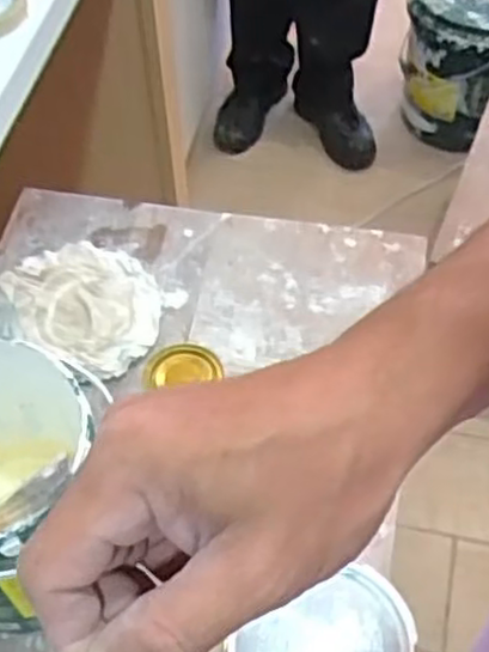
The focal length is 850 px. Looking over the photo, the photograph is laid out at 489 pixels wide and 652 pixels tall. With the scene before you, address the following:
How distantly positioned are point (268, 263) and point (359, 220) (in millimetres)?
1114

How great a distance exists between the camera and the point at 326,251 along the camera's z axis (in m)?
0.95

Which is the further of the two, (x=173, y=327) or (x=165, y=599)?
(x=173, y=327)

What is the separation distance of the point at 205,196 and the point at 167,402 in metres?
1.76

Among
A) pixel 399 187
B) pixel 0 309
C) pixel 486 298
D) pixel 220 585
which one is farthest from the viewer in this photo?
pixel 399 187

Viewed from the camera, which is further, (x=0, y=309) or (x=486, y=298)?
(x=0, y=309)

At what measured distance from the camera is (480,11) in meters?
1.79

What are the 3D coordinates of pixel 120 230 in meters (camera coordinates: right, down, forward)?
(-0.142, -0.107, 0.978)

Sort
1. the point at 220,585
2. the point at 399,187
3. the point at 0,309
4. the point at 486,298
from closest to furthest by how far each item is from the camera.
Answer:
the point at 220,585 → the point at 486,298 → the point at 0,309 → the point at 399,187

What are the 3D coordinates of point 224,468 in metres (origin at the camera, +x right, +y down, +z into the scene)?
(-0.006, 0.040, 0.239)

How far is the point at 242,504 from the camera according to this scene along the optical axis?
23.9 centimetres

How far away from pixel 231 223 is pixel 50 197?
21.5cm

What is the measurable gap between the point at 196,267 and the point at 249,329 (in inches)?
4.03

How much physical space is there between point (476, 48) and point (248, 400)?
1667 millimetres

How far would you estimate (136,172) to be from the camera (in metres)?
1.53

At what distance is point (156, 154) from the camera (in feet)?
5.05

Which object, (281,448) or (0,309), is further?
(0,309)

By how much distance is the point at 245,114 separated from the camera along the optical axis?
6.404 feet

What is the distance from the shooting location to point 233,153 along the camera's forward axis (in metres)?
1.96

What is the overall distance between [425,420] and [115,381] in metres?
0.62

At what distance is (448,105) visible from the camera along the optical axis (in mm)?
1900

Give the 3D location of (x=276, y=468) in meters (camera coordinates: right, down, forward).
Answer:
(0.009, 0.041, 0.241)

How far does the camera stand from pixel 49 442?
0.78 metres
